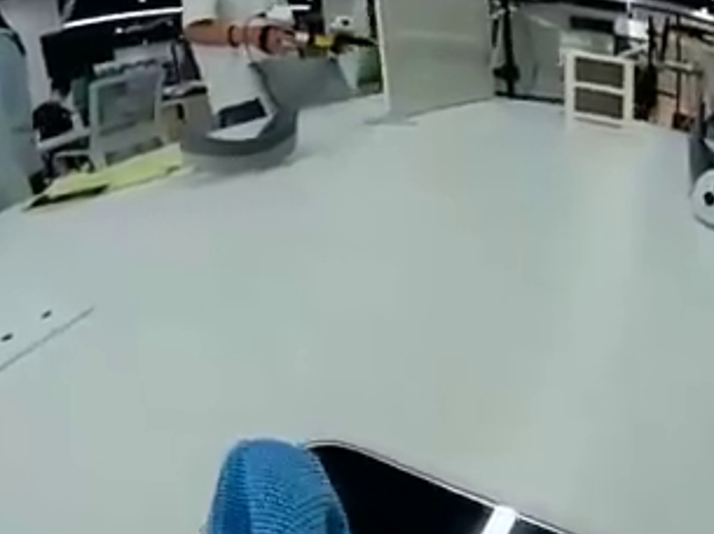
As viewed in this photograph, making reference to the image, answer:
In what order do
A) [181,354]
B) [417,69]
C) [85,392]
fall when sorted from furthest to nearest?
[417,69] → [181,354] → [85,392]

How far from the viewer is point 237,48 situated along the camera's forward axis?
1.330m

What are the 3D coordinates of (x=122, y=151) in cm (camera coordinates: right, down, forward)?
(-118.4, -66.9, 236.1)

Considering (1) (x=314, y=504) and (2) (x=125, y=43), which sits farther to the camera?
(2) (x=125, y=43)

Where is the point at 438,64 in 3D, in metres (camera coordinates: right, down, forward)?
(0.214, -0.514, 1.158)

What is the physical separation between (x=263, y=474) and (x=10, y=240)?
0.587 meters

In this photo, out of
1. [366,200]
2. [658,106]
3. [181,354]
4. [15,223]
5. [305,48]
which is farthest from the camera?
[658,106]

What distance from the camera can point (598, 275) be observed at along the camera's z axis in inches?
12.33

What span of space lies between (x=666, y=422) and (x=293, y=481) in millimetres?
167

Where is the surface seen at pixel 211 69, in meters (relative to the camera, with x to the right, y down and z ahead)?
(-0.417, -0.638, 1.414)

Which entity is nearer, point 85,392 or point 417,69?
point 85,392

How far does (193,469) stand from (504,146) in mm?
695

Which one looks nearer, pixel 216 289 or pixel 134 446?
pixel 134 446

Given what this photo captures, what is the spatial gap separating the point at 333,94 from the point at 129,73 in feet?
4.251

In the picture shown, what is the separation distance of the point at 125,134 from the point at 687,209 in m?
2.511

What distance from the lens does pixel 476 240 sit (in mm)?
369

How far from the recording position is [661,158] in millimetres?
773

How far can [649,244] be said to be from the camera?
1.220 ft

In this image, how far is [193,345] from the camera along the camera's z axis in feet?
0.823

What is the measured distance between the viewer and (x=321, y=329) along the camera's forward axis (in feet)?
0.850

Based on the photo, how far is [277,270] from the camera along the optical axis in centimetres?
33.3

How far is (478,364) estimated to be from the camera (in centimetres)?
22.5

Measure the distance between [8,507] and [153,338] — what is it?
5.11 inches
